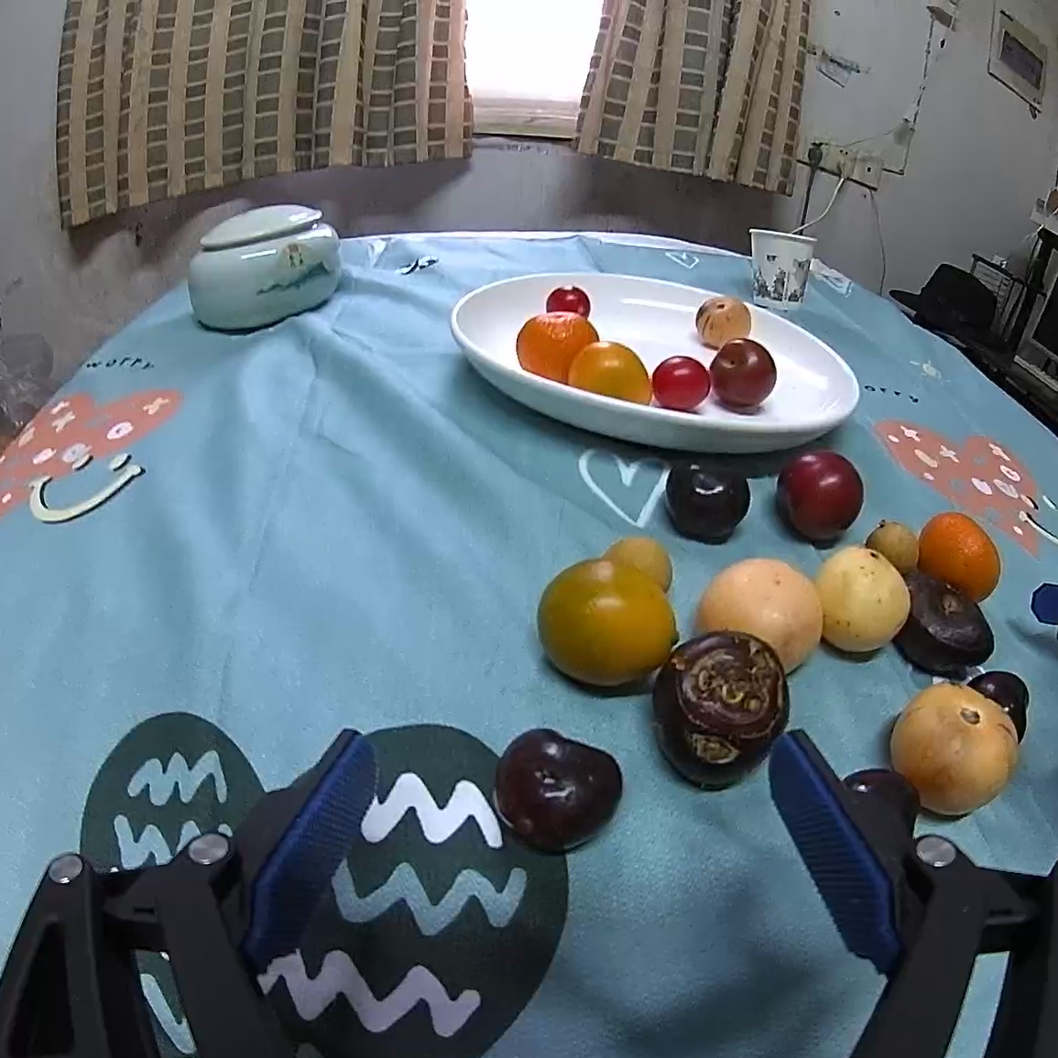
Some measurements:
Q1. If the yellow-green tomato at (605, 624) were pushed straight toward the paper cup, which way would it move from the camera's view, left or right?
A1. right

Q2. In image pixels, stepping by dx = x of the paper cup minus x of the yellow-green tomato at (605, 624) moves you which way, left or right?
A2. right

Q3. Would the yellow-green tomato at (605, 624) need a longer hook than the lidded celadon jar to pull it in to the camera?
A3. no

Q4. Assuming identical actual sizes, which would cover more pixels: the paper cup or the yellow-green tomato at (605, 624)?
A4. the yellow-green tomato

